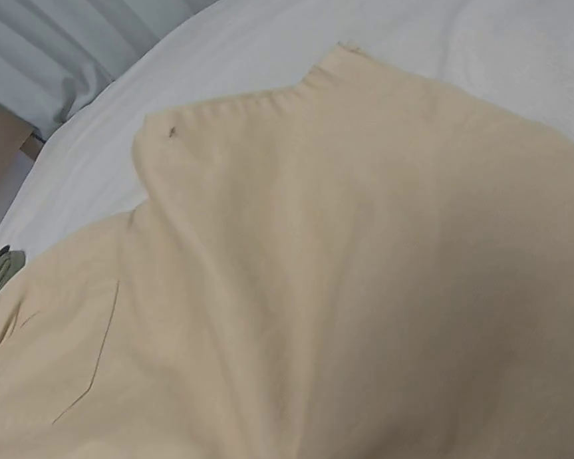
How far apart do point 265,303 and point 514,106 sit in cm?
14.7

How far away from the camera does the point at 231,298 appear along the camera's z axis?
5.21 inches

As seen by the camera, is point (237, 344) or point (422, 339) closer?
point (422, 339)

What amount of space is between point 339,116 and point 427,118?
5.6cm

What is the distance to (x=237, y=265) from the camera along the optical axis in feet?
0.467

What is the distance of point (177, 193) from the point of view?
0.179m

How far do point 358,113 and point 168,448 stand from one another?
198 millimetres

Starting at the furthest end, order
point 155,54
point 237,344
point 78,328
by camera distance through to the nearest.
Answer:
point 155,54, point 78,328, point 237,344

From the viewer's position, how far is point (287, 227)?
0.524 ft

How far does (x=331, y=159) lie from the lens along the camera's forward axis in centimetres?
18.8

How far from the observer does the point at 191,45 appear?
68.3 centimetres

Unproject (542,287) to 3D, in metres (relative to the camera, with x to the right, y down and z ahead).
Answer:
(0.082, 0.013, 0.098)

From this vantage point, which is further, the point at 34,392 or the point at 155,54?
the point at 155,54

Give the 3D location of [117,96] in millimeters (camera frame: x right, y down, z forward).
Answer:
(-406, -354, 818)

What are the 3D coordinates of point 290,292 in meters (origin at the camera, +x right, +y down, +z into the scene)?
(0.001, 0.024, 0.136)

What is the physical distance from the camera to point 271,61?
1.151ft

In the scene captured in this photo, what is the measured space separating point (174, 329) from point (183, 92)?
38.1 cm

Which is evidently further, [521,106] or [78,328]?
[78,328]

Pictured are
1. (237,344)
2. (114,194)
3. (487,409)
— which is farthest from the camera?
(114,194)

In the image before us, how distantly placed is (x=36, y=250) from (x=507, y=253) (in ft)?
1.868

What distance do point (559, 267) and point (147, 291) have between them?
0.206 meters

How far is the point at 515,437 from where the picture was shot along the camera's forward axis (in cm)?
7.0

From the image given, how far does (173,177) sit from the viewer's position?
0.614ft
